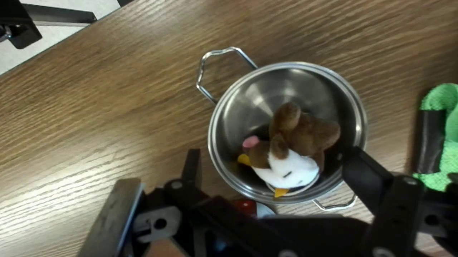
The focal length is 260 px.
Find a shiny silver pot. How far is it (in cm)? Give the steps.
Pixel: (286, 84)
Endpoints: (264, 202), (290, 62)
Span in pixels = √((290 - 264)² + (202 - 62)²) = 142 px
Physical span ≈ 9.3 cm
Distance from the camera = focal length · physical span / span in pixels = 260 · 9.3 / 142 = 17.0 cm
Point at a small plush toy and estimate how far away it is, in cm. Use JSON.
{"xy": [302, 134], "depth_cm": 14.9}
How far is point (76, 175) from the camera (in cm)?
22.8
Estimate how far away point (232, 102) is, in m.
0.173
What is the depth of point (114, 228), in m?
0.083
